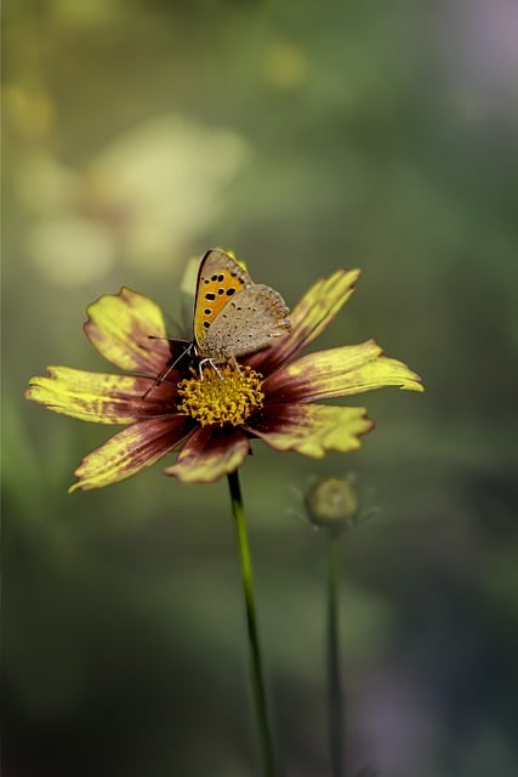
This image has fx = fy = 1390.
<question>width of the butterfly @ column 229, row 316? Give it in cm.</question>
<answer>1.2 centimetres</answer>
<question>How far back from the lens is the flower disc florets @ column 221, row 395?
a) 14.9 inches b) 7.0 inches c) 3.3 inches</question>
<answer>b</answer>
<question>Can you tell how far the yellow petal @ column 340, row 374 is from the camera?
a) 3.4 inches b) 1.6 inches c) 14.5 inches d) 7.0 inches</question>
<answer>d</answer>
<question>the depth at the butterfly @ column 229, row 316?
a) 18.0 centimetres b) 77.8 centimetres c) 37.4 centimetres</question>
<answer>a</answer>
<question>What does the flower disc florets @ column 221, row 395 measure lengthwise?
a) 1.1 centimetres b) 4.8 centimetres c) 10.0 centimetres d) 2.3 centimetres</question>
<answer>a</answer>
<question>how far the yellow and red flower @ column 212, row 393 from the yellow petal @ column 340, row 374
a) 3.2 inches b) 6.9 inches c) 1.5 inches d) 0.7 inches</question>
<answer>d</answer>
